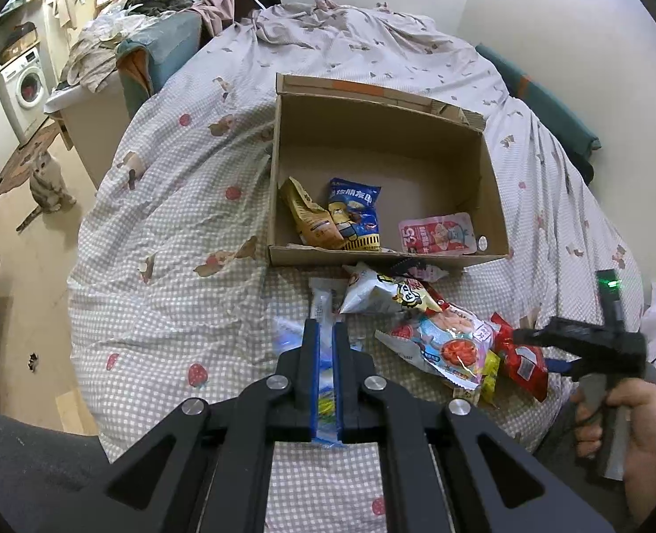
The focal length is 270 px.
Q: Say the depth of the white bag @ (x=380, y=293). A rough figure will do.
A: Approximately 0.25m
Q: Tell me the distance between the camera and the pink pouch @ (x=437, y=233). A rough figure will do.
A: Approximately 0.36m
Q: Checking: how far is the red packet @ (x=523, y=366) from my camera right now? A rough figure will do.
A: Approximately 0.23m
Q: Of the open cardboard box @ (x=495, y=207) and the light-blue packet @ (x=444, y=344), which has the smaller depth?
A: The light-blue packet
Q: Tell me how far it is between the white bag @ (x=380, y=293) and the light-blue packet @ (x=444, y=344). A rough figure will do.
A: Approximately 0.08m
